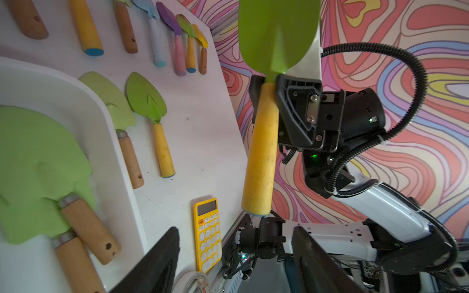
How far to the left or right of where the gripper is pointing is the calculator at (207, 233)?
Left: 6.2 cm

Along the tool's up/down axis, how far is the shovel at (145, 100) from the gripper's pointing line?
Up: 1.8 cm

How far must I push the gripper forward so the fingertips line up with the shovel at (145, 100)?
25.3 cm

How far from the tips of my gripper is the yellow handle at (256, 204)?
3.7 cm

How far does the hand need to go straight ahead to be even with the calculator at (207, 233)?
18.4 cm

lateral offset of the shovel at (145, 100) from the gripper fingers?
Left: 17.1 cm

